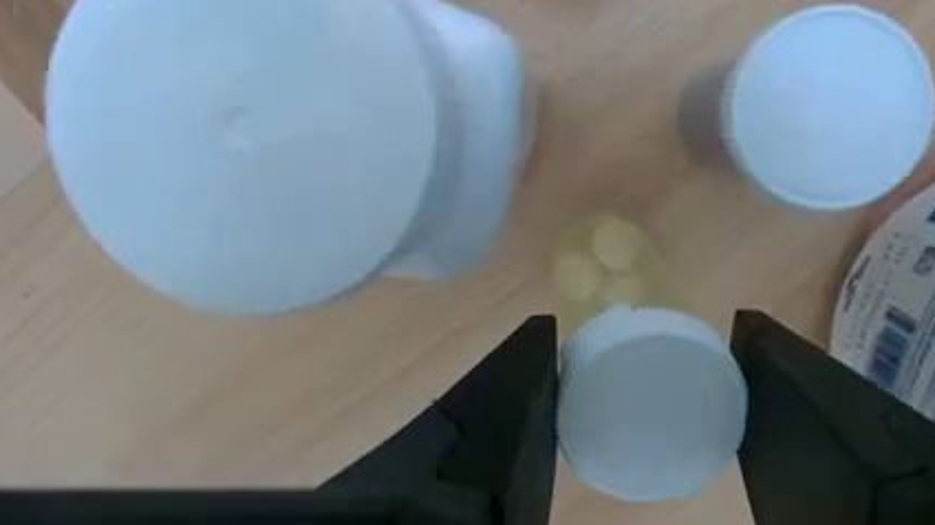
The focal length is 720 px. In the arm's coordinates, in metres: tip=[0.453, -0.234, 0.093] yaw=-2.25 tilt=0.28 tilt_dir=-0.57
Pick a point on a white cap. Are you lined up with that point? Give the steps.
White cap: pixel (651, 422)
Where the gripper would land: (638, 347)
Offset right in the image ≈ 0.001 m
Offset up in the image ≈ -0.006 m
Image right, in the arm's axes = (cos(yaw), sin(yaw)) = (cos(-2.25), sin(-2.25)) = (-0.628, -0.778)
Image up, in the arm's axes = (-sin(yaw), cos(yaw)) = (0.778, -0.628)
Move = offset right × image right + offset up × image up = 0.001 × (-0.628, -0.778) + (-0.006) × (0.778, -0.628) = (-0.005, 0.003) m
Target = tip + move = (0.453, -0.234) + (-0.005, 0.003) = (0.448, -0.231) m
Distance to move = √((-0.005)² + 0.003²) = 0.006 m
Lined up (within 0.02 m)? 0.006 < 0.02, so yes
